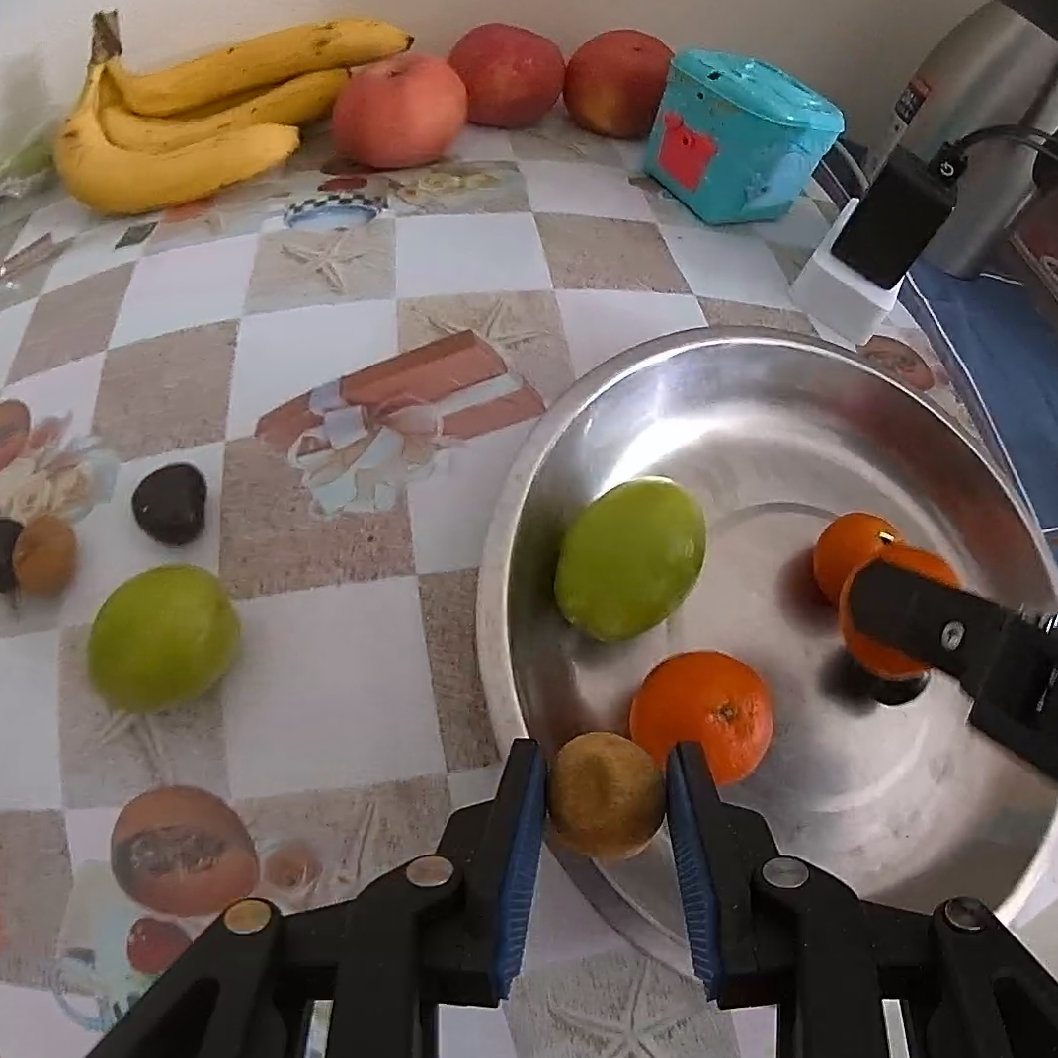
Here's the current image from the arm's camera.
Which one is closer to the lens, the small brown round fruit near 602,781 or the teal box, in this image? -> the small brown round fruit
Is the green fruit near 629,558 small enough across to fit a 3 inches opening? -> yes
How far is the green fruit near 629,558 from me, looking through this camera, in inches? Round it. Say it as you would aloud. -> six inches
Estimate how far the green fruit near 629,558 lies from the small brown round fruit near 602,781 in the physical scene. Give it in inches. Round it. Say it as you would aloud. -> three inches
